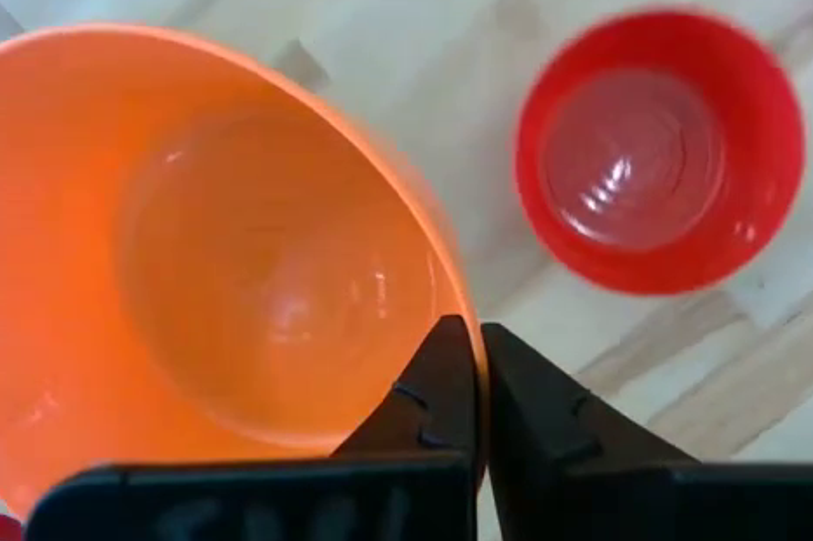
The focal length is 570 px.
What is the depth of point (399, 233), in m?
0.138
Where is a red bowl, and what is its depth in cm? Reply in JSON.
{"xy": [662, 127], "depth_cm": 27.0}
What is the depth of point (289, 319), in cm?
14.8
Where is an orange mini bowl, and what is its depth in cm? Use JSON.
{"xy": [174, 279], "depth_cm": 14.7}
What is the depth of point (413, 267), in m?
0.139
